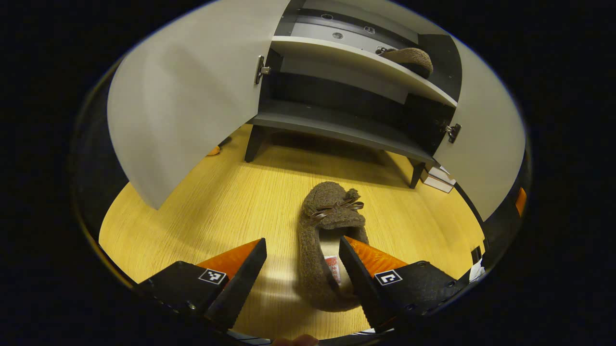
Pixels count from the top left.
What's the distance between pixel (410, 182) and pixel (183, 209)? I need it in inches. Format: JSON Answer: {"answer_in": 24.7}
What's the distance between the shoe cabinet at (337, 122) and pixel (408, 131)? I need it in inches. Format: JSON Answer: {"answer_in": 12.5}
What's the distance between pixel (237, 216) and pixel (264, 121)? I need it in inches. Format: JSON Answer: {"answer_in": 8.3}
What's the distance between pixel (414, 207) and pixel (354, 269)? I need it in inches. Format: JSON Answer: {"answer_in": 14.0}
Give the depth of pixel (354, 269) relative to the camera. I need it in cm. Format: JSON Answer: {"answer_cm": 9.5}
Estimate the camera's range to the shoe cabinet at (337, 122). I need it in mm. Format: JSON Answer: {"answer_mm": 355}
